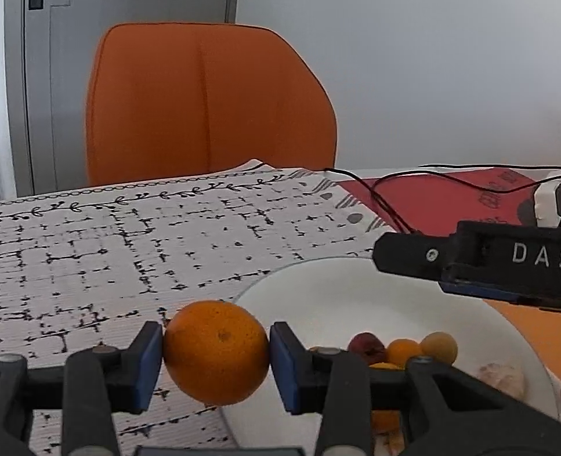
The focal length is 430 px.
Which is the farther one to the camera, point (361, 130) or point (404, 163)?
point (361, 130)

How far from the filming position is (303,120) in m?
0.78

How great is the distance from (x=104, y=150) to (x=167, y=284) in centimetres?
33.7

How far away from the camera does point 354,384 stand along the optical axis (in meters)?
0.09

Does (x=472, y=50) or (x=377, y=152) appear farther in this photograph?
(x=377, y=152)

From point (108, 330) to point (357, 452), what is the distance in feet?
0.73

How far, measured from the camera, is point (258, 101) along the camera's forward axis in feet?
2.52

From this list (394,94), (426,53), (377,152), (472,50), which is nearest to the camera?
(472,50)

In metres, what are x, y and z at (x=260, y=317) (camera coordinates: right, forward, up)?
(-0.011, 0.247, -0.052)

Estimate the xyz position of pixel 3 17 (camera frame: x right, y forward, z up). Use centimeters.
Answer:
(-91.7, 112.1, 73.3)

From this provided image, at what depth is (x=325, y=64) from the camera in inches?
47.96

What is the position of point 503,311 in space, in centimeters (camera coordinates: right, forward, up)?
(20.6, 35.2, -7.4)

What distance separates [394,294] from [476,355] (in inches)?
2.89

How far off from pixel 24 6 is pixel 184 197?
127.3cm

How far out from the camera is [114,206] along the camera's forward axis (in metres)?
0.39

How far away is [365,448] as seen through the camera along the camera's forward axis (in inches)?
2.52

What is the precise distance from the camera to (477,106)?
83.4 centimetres

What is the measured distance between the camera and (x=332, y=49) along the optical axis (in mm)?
1179

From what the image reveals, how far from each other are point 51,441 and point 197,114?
621 mm

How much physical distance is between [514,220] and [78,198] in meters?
0.55

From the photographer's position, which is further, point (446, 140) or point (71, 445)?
point (446, 140)

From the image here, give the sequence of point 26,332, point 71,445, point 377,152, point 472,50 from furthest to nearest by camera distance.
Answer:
point 377,152
point 472,50
point 26,332
point 71,445

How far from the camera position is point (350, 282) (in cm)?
29.4
